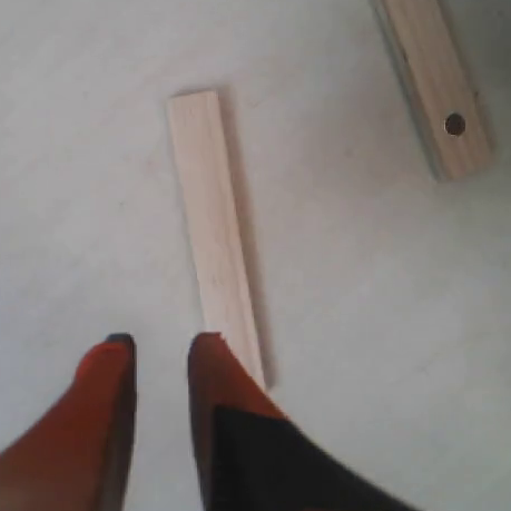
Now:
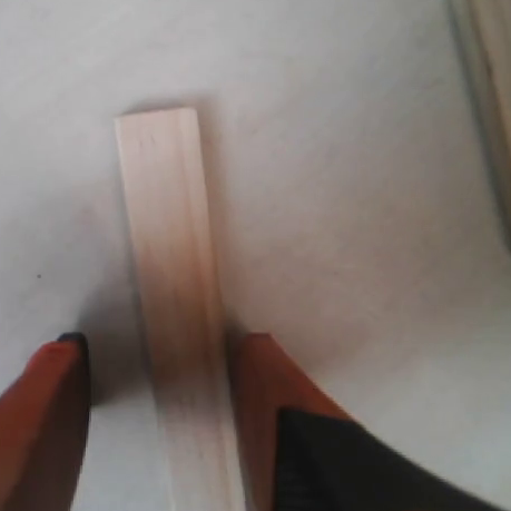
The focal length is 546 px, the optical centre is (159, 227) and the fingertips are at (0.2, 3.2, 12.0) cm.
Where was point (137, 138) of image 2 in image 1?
[182, 115]
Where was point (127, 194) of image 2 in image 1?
[177, 155]
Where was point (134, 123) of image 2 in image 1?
[179, 103]
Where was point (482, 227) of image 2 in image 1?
[413, 162]
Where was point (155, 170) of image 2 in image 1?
[193, 135]
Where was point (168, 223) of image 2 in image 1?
[204, 176]
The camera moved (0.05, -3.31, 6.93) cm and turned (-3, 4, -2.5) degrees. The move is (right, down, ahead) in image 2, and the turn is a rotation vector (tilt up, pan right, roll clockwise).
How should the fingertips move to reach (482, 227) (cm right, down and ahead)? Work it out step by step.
Same point in image 1: (413, 162)
Lens distortion: small
With the camera's turn undone = (413, 162) rotated by (3, -4, 2.5) degrees = (373, 145)
Disparity in x = 373 − 482 = -109 px
Pixels from centre = 373 − 159 = 214 px
Depth = (focal length × move right − pixels from centre × move ahead) / disparity = (546 × 0.05 − 214 × 6.93) / (-109) = (27.3 − 1483.02) / (-109) = -1455.72 / (-109) = 13.4 cm
Right of the camera = (x − centre x) × depth / focal length = (482 − 159) × 13.4 / 546 = 7.9 cm
Down from the camera = (y − centre y) × depth / focal length = (227 − 227) × 13.4 / 546 = 0.0 cm
From the fingertips = (right, down, depth) − fingertips = (7.9, 0.0, 13.4) − (0.2, 3.2, 12.0) = (7.7, -3.2, 1.4) cm
Would the fingertips close on that exact spot? no
